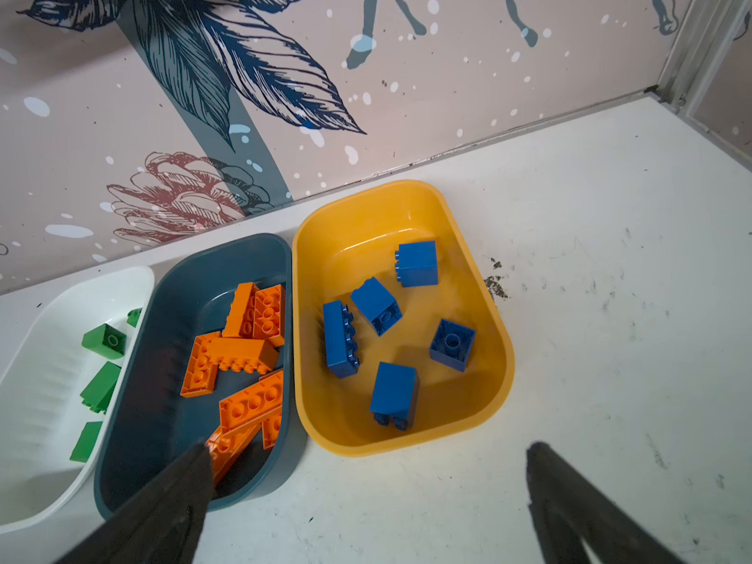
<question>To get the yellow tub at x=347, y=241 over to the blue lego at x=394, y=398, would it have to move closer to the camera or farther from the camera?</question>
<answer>closer</answer>
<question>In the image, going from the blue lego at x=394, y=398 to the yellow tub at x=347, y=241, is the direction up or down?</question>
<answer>up</answer>
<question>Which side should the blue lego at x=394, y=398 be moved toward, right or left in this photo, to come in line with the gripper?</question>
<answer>left</answer>
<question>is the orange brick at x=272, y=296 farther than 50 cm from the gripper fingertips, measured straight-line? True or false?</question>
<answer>false</answer>
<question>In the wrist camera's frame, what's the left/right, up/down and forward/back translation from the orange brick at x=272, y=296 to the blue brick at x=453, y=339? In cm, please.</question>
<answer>right 18.5 cm, down 3.1 cm, back 7.7 cm</answer>
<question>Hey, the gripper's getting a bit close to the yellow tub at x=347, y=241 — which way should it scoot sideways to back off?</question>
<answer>right</answer>
